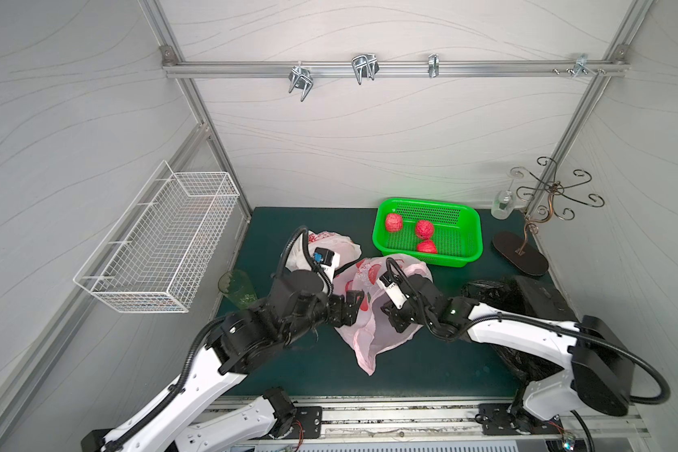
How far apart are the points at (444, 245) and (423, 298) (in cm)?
54.1
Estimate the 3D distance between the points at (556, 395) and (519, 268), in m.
0.548
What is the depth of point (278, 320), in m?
0.450
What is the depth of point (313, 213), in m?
1.210
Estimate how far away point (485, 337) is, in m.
0.552
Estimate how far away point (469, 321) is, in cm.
57.1
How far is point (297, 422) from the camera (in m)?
0.739
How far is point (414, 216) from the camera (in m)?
1.180
